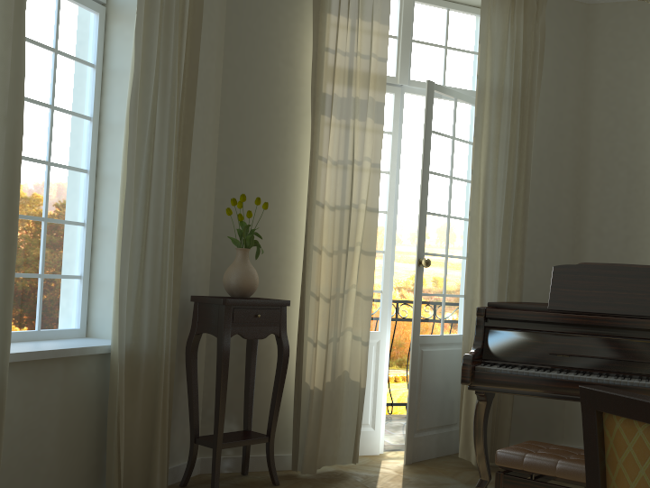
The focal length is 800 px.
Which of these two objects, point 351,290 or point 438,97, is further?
point 438,97

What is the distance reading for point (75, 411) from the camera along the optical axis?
3.98 meters

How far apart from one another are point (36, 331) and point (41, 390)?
47cm

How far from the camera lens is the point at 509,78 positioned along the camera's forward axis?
569cm

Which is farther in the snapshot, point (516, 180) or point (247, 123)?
point (516, 180)

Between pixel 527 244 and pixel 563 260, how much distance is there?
0.35m

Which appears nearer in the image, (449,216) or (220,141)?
(220,141)

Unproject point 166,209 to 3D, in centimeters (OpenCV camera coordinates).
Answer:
(-83, -18, 427)

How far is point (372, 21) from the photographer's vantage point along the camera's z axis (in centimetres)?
529

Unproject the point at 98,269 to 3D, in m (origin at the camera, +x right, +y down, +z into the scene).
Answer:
(-1.25, 0.14, 4.48)

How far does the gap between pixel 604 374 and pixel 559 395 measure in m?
0.29

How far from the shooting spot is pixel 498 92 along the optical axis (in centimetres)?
562

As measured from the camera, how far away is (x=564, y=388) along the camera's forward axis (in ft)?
12.9

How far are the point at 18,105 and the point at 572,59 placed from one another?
4.26 meters

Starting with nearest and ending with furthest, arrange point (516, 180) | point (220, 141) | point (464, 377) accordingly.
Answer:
1. point (464, 377)
2. point (220, 141)
3. point (516, 180)

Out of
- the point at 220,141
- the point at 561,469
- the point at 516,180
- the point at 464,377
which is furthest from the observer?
the point at 516,180

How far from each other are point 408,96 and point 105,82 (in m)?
9.37

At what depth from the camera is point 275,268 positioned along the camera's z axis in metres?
5.20

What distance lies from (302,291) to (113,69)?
68.2 inches

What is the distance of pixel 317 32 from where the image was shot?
5141 mm

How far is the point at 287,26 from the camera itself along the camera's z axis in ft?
17.3

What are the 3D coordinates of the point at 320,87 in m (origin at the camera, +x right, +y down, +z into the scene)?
(-0.03, -1.00, 5.18)

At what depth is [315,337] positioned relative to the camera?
506 centimetres
